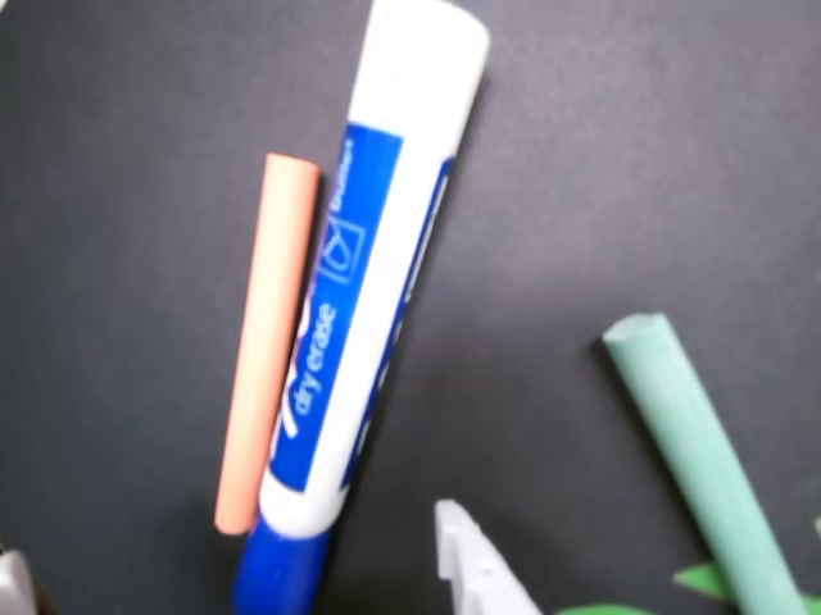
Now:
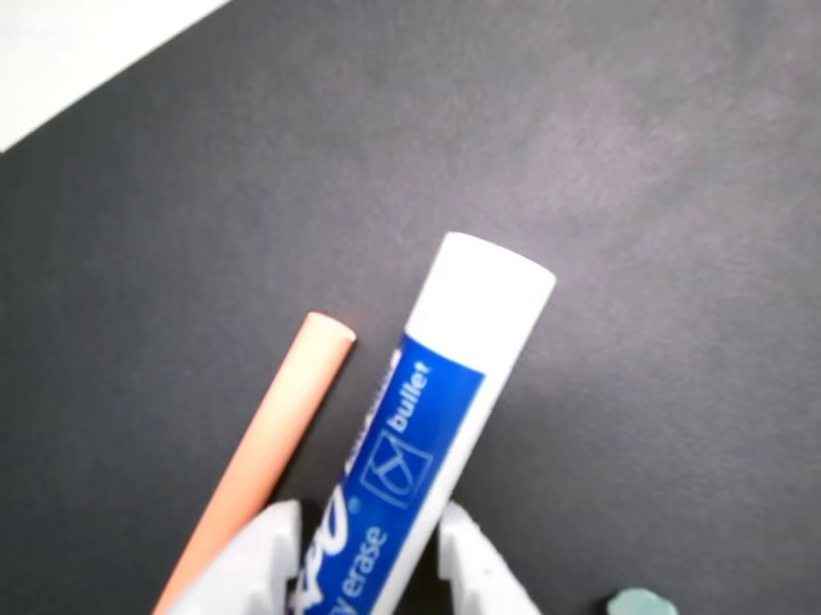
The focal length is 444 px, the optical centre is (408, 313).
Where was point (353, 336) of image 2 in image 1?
[317, 169]
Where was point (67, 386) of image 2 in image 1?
[88, 306]
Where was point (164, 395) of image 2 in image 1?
[173, 284]
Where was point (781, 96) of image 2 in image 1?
out of view
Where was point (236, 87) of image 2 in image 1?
out of view
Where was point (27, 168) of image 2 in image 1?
out of view
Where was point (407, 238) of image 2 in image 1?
[340, 57]
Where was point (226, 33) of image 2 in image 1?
out of view
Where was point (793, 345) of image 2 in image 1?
[721, 39]
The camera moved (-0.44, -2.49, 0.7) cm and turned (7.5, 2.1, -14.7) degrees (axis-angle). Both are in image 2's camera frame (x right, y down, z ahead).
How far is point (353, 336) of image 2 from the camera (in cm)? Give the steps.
Match in image 1: (317, 169)
Lens distortion: small
Corrected for the turn = (317, 169) rotated by (-7.5, -2.1, 14.7) degrees = (335, 210)
Shift in y = 210 − 336 = -126 px
Pixels from centre = 210 − 313 = -103 px
Depth = (focal length × move down − pixels from centre × move ahead) / shift = (444 × (-2.49) − (-103) × 0.7) / (-126) = (-1105.56 − (-72.1)) / (-126) = -1033.46 / (-126) = 8.2 cm
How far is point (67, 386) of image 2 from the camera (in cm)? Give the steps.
Match in image 1: (88, 306)
Lens distortion: small
Corrected for the turn = (88, 306) rotated by (-7.5, -2.1, 14.7) degrees = (70, 279)
Shift in y = 279 − 386 = -107 px
Pixels from centre = 279 − 313 = -34 px
Depth = (focal length × move down − pixels from centre × move ahead) / shift = (444 × (-2.49) − (-34) × 0.7) / (-107) = (-1105.56 − (-23.8)) / (-107) = -1081.76 / (-107) = 10.1 cm
